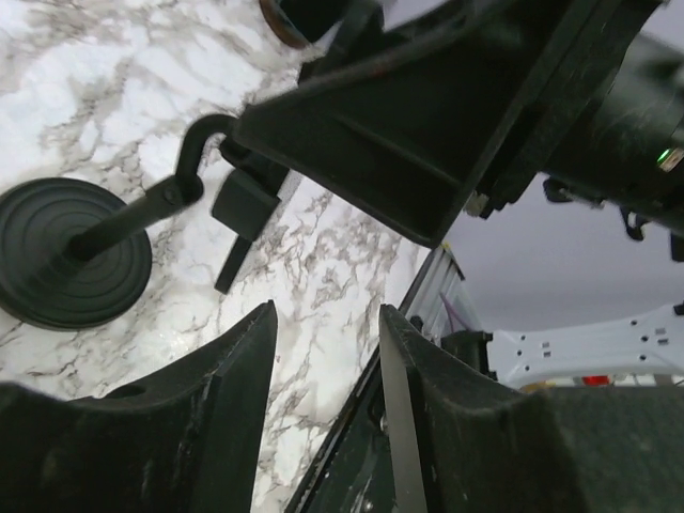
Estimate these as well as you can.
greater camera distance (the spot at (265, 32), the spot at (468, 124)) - The spot at (265, 32)
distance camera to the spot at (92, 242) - 27.7cm
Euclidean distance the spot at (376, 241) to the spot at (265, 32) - 32.5cm
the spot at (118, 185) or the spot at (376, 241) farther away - The spot at (376, 241)
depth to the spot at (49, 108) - 32.0cm
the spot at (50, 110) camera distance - 32.0cm
